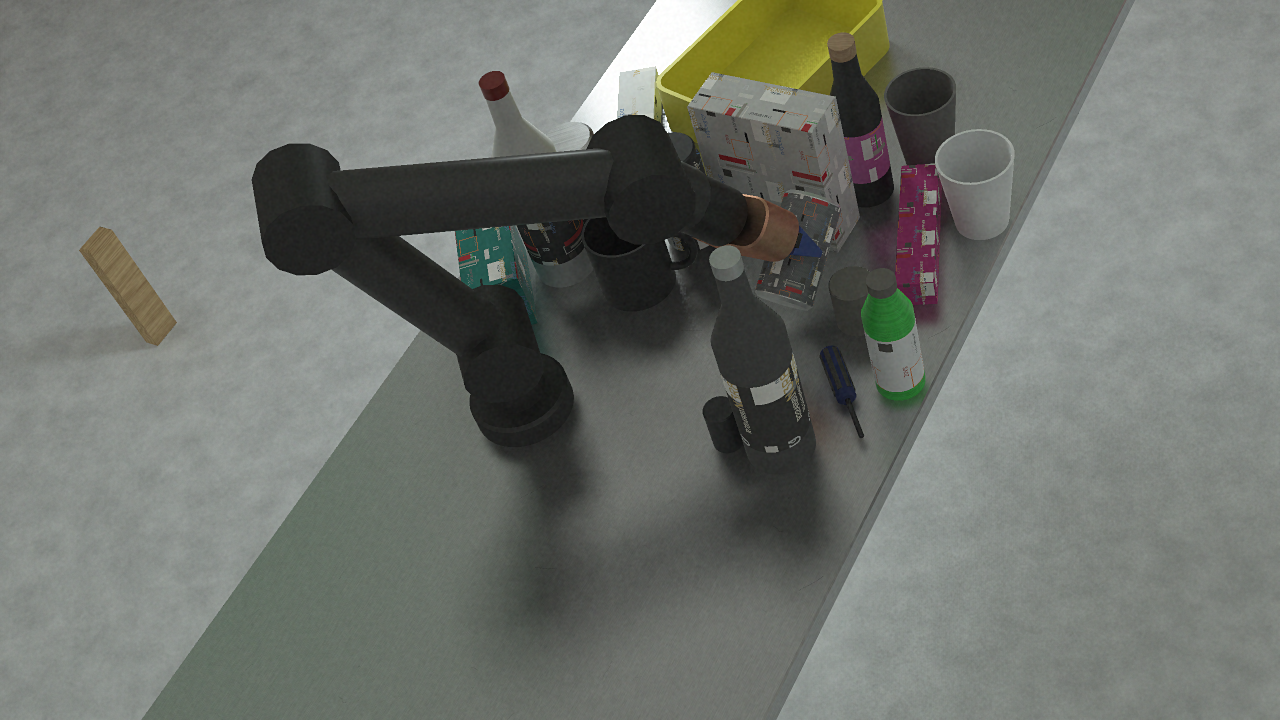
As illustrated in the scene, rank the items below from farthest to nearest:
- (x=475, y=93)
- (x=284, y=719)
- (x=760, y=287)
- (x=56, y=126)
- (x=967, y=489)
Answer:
(x=56, y=126)
(x=475, y=93)
(x=967, y=489)
(x=760, y=287)
(x=284, y=719)

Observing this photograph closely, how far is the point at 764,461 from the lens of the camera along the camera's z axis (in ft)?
5.642

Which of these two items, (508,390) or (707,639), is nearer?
(707,639)

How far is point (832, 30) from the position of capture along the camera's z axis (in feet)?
7.093

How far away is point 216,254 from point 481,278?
5.899ft

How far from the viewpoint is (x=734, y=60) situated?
217.1 centimetres

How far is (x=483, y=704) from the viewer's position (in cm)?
164.1

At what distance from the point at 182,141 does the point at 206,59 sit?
295mm

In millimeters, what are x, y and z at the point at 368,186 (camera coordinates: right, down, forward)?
(-260, -166, 1565)

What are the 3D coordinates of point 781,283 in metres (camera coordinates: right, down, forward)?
(0.154, -0.083, 1.780)

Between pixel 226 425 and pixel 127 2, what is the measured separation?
62.77 inches

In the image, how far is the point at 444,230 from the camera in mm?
1600

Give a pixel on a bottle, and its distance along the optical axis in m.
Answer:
(759, 372), 1.603 m

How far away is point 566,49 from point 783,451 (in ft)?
7.146

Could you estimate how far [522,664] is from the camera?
1660 millimetres

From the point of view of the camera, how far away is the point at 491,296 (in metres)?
1.779

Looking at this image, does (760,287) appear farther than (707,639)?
Yes

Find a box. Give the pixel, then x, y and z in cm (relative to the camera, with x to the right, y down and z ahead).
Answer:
(919, 233), at (31.6, -14.3, 185.0)

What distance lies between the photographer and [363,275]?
64.03 inches
